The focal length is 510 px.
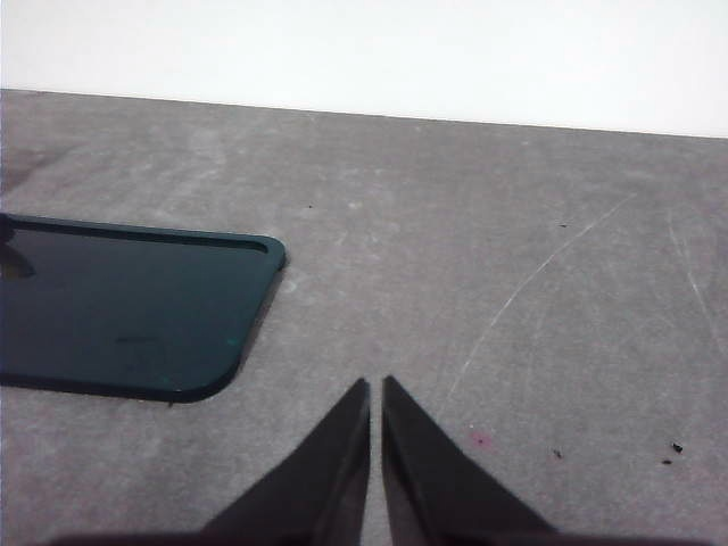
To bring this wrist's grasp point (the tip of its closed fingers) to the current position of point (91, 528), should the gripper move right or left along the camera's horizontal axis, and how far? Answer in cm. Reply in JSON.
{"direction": "left", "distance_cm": 11.5}

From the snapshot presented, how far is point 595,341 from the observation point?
0.324 metres

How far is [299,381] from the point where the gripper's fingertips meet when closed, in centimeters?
16.8

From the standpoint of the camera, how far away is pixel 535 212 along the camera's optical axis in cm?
47.5

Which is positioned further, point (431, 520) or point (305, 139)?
point (305, 139)

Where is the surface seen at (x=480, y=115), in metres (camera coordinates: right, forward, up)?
(0.144, 0.688, 0.209)

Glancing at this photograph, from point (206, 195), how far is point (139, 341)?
208 mm

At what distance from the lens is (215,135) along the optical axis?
0.607 metres

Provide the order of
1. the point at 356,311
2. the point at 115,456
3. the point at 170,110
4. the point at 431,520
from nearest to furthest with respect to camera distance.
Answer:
the point at 431,520 → the point at 115,456 → the point at 356,311 → the point at 170,110

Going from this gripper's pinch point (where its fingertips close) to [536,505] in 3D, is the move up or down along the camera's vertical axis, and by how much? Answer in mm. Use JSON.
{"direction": "down", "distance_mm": 73}

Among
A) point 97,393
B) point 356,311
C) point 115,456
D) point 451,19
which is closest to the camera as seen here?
point 115,456

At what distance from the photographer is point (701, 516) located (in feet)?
0.738

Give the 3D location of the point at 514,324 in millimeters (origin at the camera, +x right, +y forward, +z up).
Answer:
(92, 334, -35)

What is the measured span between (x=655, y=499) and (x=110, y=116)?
683 millimetres

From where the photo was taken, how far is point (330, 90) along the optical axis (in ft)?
2.251

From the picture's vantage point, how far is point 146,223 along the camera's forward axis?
423mm

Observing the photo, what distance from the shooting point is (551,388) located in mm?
288

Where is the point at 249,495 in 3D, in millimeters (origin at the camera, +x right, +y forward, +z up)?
(-18, 75, -33)

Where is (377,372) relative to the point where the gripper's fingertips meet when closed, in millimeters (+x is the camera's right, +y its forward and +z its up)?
(1, 168, -28)

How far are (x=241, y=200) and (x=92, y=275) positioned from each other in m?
0.152

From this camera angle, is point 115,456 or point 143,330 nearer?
point 115,456

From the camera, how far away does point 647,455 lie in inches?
9.91

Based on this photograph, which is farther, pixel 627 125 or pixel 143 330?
pixel 627 125

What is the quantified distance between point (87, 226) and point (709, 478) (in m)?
0.433

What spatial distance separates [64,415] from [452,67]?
581 millimetres

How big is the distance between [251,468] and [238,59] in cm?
58.5

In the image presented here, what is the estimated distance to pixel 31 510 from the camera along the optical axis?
21.4 centimetres
